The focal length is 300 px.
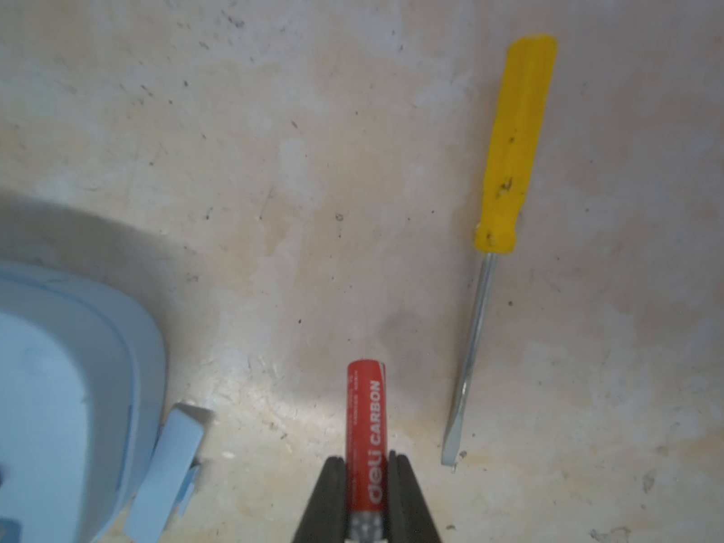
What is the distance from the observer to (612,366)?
0.138 m

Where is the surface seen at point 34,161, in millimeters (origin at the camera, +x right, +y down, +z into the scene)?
(-113, -35, 109)

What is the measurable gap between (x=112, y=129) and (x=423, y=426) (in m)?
0.161

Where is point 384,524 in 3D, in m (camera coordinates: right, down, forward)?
(0.006, 0.060, 0.074)

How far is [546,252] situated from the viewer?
0.423 feet

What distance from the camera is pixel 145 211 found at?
0.373 ft

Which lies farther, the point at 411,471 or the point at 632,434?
the point at 632,434

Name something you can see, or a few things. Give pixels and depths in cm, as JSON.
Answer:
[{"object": "yellow-handled screwdriver", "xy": [511, 141], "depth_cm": 10.4}, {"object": "red battery", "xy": [365, 423], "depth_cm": 9.2}, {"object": "loose blue lid", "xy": [173, 456], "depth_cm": 12.1}]

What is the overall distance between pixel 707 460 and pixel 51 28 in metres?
0.328

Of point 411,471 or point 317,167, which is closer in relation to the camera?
point 411,471

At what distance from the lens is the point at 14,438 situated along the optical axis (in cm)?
8.4

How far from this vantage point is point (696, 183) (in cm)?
13.1

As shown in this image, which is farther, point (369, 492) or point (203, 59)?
point (203, 59)

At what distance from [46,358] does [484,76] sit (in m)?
0.165

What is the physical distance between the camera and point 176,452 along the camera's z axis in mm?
121

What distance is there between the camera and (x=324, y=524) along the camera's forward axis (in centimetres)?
6.3

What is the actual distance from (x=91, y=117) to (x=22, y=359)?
0.077 m

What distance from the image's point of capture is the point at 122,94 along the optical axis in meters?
0.109
